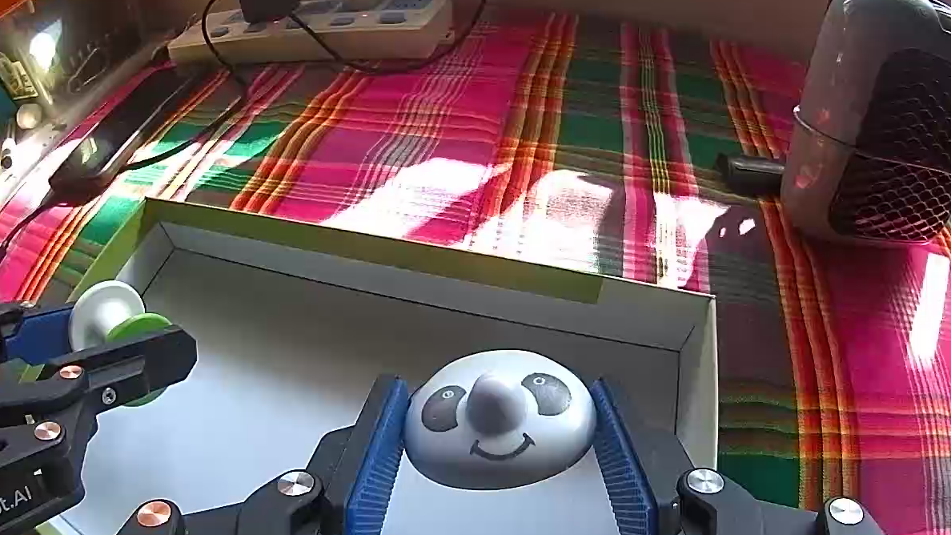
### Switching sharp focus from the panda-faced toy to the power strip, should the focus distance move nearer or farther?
Farther

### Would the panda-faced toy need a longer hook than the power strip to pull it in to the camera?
No

